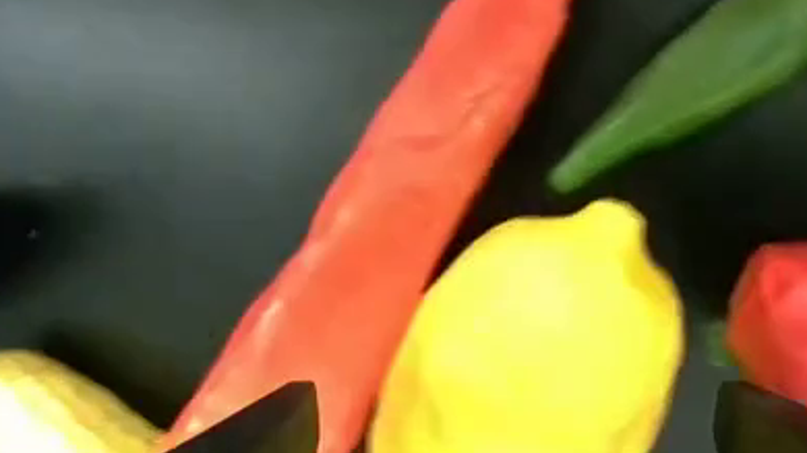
Q1. To shift a zoomed-in viewing window from the orange carrot at x=392, y=203 over to the green chili at x=714, y=71, would the window move right or left?
A1. Right.

Q2. If the green chili at x=714, y=71 must leave the photo by the nearest side, which way does it travel, left or right?
A2. Right.

Q3. Suppose a robot labels objects in order along a horizontal pass, and the orange carrot at x=392, y=203 gets an earlier label than the yellow lemon at x=526, y=381. Did it start at the right or left?
A3. Left.

